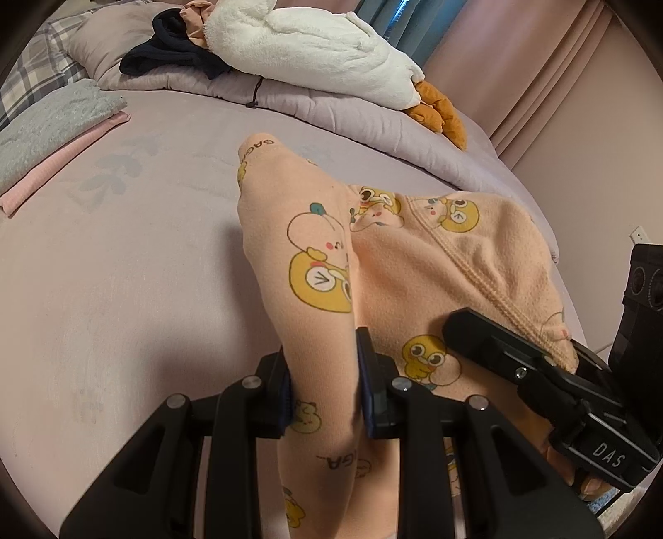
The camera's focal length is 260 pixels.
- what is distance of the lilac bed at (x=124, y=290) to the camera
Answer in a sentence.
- From where the picture was taken, the lilac bed at (x=124, y=290) is about 14.7 cm away.
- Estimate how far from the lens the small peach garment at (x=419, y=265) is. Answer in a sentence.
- The z-distance from the camera to the small peach garment at (x=419, y=265) is 12.8 cm.
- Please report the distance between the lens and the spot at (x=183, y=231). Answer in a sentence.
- In camera coordinates, the spot at (x=183, y=231) has a depth of 19.8 cm.
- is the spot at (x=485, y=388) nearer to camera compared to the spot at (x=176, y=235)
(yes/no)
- yes
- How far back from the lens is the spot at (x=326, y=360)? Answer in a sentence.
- The estimated depth of the spot at (x=326, y=360) from the camera is 8.3 cm.
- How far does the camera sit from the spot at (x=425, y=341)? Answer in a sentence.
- Seen from the camera, the spot at (x=425, y=341) lies at a depth of 12.1 cm.
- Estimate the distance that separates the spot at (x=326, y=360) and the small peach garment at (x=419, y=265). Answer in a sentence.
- Measured point to point, the spot at (x=326, y=360) and the small peach garment at (x=419, y=265) are 7.3 cm apart.
